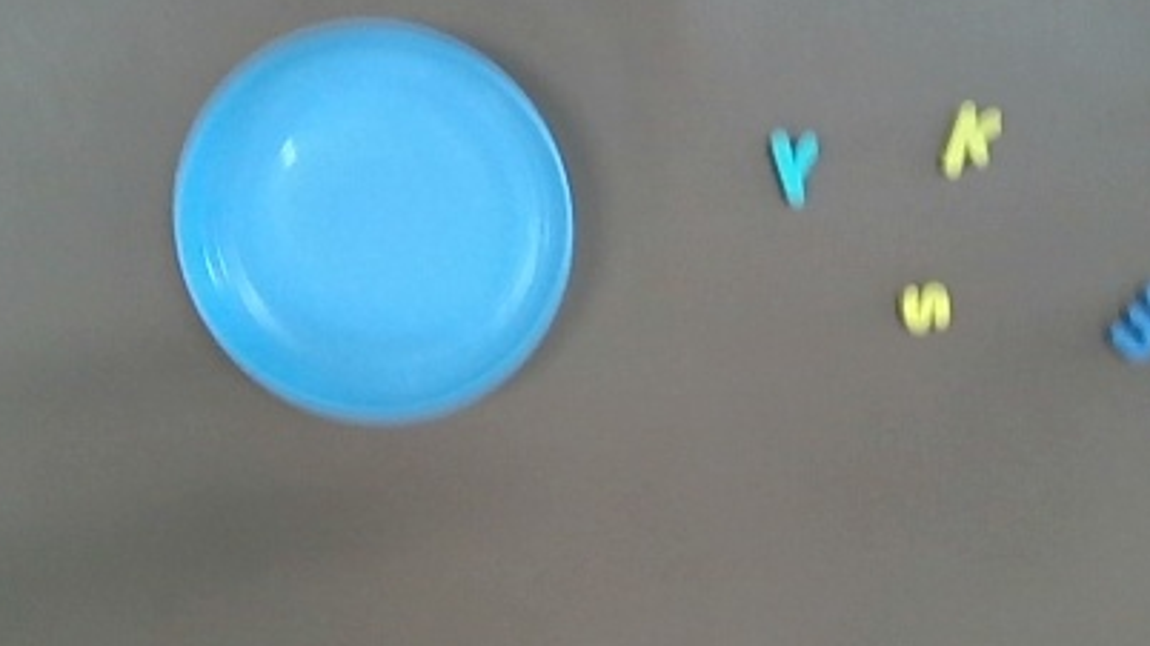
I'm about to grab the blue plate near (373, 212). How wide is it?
approximately 19.6 centimeters
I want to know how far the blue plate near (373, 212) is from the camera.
approximately 56.7 centimeters
